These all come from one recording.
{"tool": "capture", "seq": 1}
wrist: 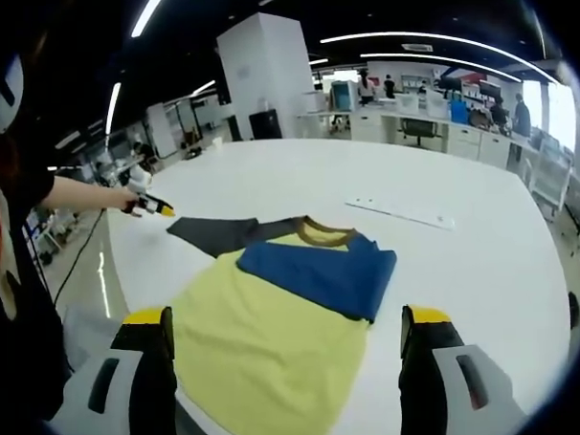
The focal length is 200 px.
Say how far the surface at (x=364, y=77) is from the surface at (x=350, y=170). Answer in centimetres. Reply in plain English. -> distance from the surface at (x=364, y=77) to the surface at (x=350, y=170) is roughly 445.0 cm
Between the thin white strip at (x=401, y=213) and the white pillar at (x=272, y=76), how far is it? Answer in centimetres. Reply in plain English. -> Taking depth into account, the white pillar at (x=272, y=76) and the thin white strip at (x=401, y=213) are 277.5 cm apart.
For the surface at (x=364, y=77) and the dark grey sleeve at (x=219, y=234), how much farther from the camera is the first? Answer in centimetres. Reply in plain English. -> The distance from the camera to the surface at (x=364, y=77) exceeds that to the dark grey sleeve at (x=219, y=234) by 308.7 cm.
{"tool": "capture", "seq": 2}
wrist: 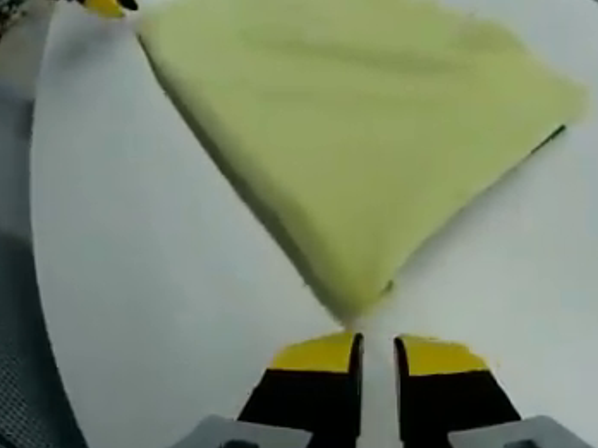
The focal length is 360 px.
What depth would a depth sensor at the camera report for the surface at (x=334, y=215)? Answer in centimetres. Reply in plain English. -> The picture puts the surface at (x=334, y=215) at a depth of 16.8 cm.
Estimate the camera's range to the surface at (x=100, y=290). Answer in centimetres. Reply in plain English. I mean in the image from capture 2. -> The surface at (x=100, y=290) sits 17.5 cm from the camera.
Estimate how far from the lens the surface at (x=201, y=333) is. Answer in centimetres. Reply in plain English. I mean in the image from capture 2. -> Relative to the camera, the surface at (x=201, y=333) sits at a depth of 15.5 cm.
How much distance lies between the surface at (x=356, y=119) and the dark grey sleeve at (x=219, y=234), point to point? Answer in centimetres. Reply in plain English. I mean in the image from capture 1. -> As the crow flies, the surface at (x=356, y=119) to the dark grey sleeve at (x=219, y=234) is 218.9 cm.
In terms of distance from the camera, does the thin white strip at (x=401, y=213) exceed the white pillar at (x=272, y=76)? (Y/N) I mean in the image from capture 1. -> N
